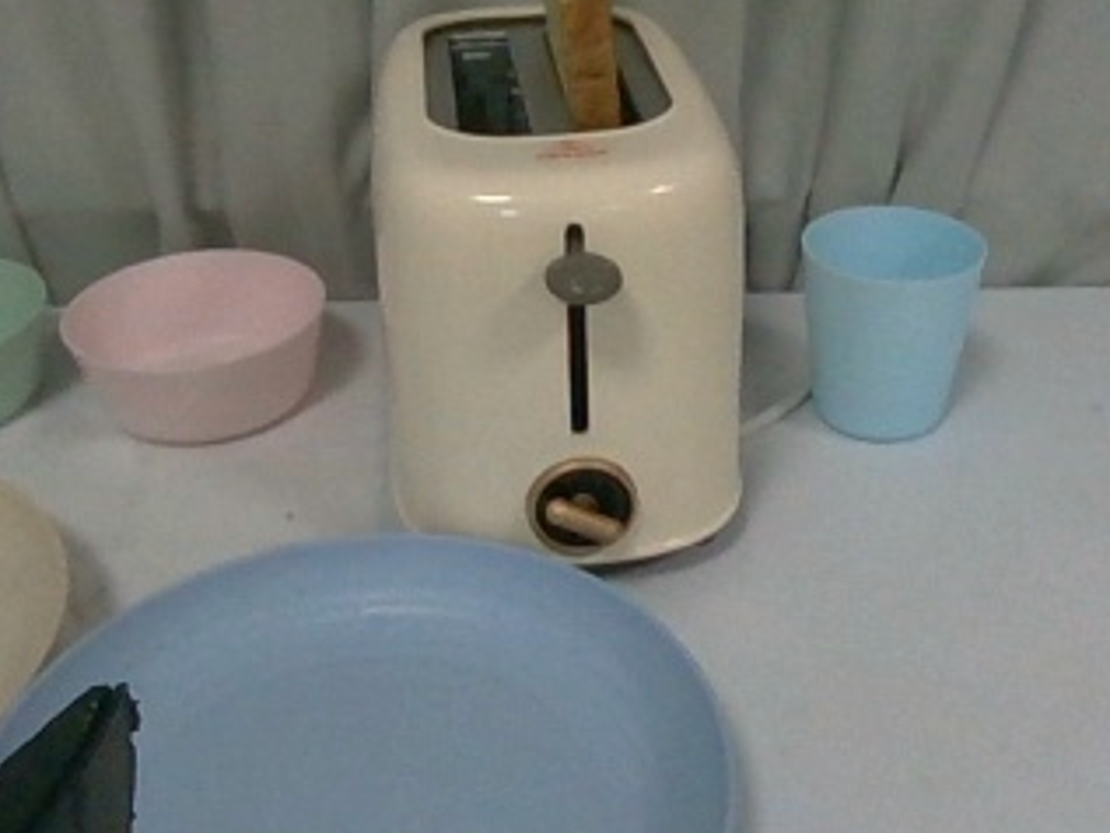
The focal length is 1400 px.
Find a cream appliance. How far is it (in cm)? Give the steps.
Position in the image: (558, 260)
Edges: (379, 285), (740, 285)
Span in the image = 740 − 379 = 361 px
Actual span ≈ 12.3 cm
Depth = focal length × actual span ÷ span in the image = 1400 × 12.3 ÷ 361 = 47.7 cm
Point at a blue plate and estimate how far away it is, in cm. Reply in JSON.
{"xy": [435, 768], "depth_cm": 43.6}
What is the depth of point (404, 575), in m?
0.495
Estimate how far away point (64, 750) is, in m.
0.089
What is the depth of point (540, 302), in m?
0.457
